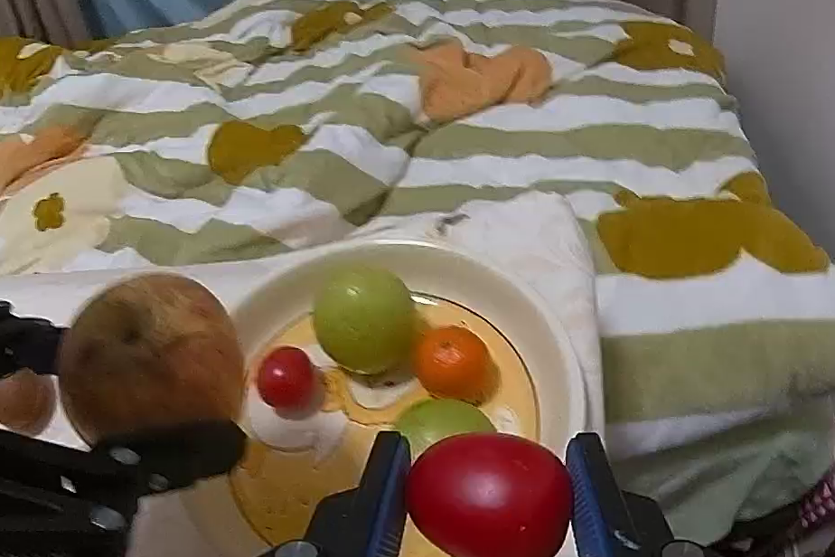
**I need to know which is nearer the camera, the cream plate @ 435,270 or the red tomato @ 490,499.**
The red tomato is nearer.

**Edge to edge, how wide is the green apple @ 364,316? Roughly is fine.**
Somewhere near 5 cm.

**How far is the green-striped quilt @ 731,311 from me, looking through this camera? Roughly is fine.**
It's roughly 43 cm from the lens.

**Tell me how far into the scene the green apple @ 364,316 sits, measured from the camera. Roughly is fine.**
That's 26 cm.

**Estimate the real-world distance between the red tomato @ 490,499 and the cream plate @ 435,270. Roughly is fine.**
Somewhere around 22 cm.

